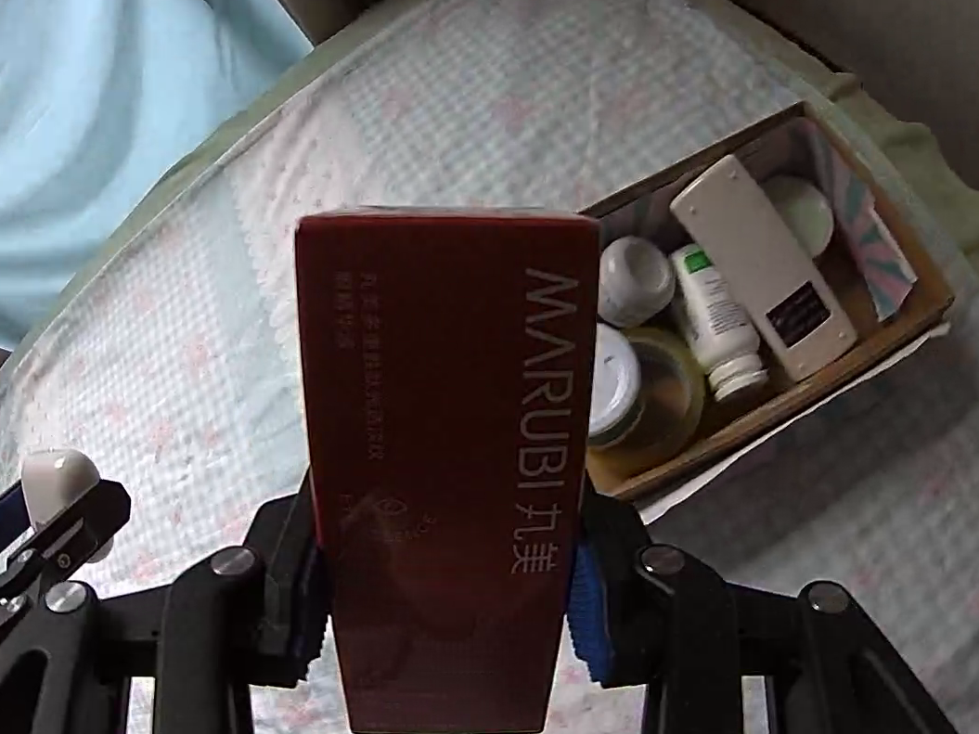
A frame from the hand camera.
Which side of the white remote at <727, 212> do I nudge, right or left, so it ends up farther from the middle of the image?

left

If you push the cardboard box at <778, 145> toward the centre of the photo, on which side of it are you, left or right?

right

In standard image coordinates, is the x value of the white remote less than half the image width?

no

